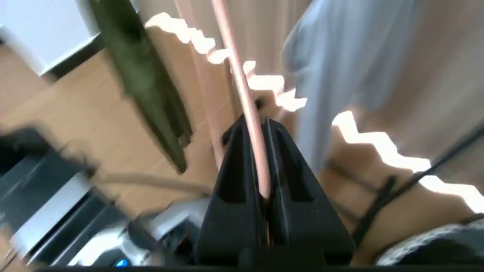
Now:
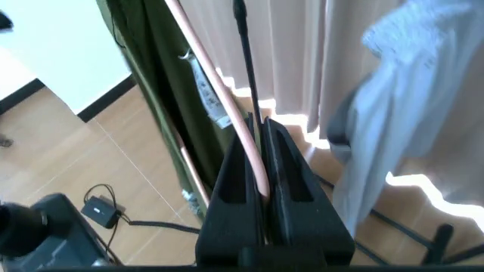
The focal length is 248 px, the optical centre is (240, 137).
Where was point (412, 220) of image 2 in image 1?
[364, 172]
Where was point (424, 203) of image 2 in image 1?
[375, 158]
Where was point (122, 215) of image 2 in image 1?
[96, 172]
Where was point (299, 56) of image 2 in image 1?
[272, 14]
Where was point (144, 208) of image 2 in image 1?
[118, 165]
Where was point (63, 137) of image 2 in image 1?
[29, 97]
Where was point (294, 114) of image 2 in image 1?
[266, 76]
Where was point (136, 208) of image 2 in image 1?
[112, 164]
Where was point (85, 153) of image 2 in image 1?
[54, 113]
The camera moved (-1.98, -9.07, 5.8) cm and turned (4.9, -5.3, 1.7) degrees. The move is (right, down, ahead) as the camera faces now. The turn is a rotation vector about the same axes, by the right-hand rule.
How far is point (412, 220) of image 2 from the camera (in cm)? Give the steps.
Match in image 1: (364, 172)
Lens distortion: small
Without the rotation = (364, 172) rotated by (-4.9, 5.3, -1.7) degrees = (398, 192)
Shift in y = 192 - 220 = -28 px
Pixels from centre = 192 - 137 = 55 px
Depth = (focal length · move down - pixels from centre · move ahead) / shift = (248 · (-9.07) - 55 · 5.8) / (-28) = (-2249.36 - 319) / (-28) = -2568.36 / (-28) = 91.7 cm
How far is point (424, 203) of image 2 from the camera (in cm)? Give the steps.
Match in image 1: (375, 158)
Lens distortion: small
Without the rotation = (375, 158) rotated by (-4.9, 5.3, -1.7) degrees = (409, 177)
Shift in y = 177 - 203 = -26 px
Pixels from centre = 177 - 137 = 40 px
Depth = (focal length · move down - pixels from centre · move ahead) / shift = (248 · (-9.07) - 40 · 5.8) / (-26) = (-2249.36 - 232) / (-26) = -2481.36 / (-26) = 95.4 cm
